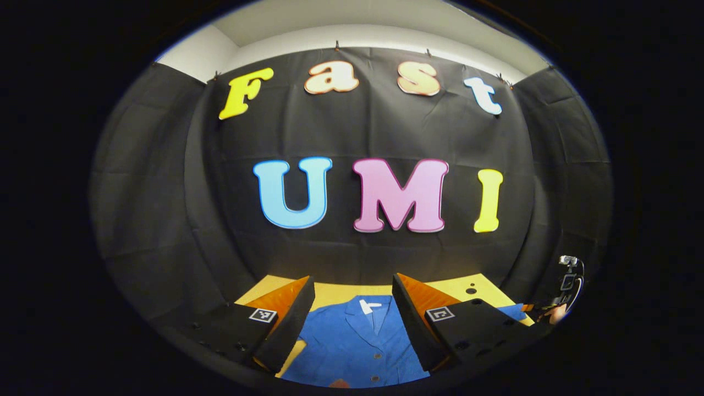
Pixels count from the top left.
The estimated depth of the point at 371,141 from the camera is 654 mm.
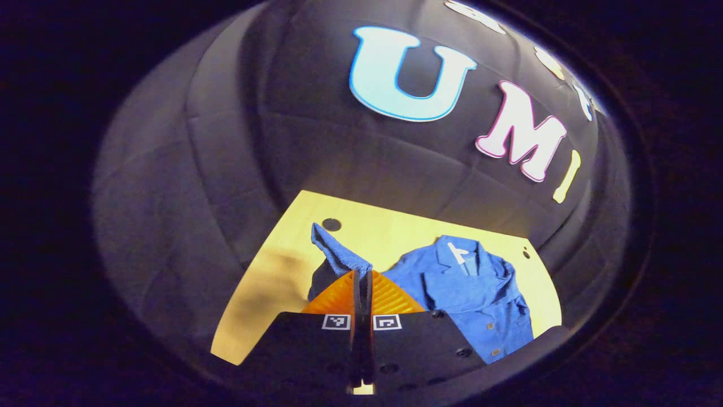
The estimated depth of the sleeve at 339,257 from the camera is 153 mm.
